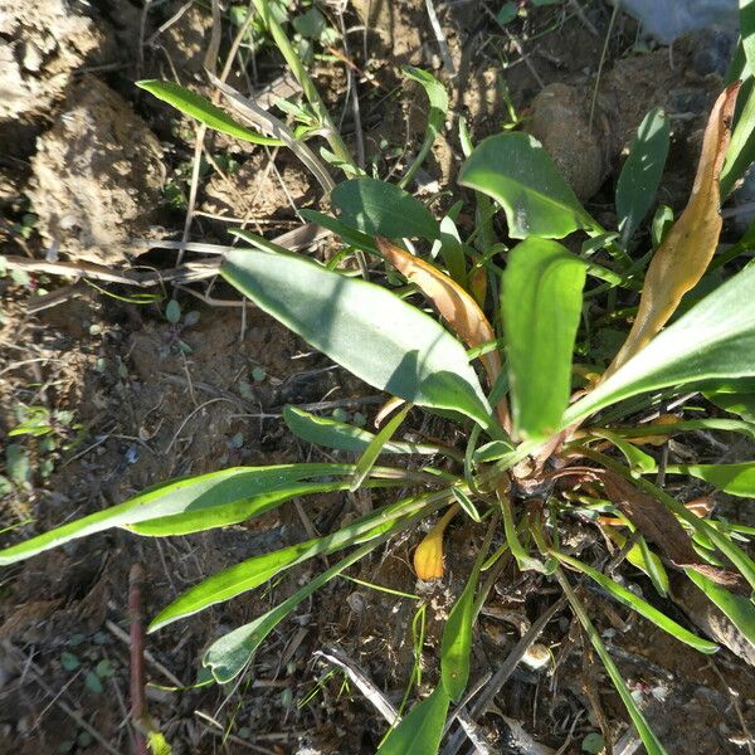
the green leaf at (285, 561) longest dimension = 9 cm
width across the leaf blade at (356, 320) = 2 cm
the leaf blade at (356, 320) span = 7 cm
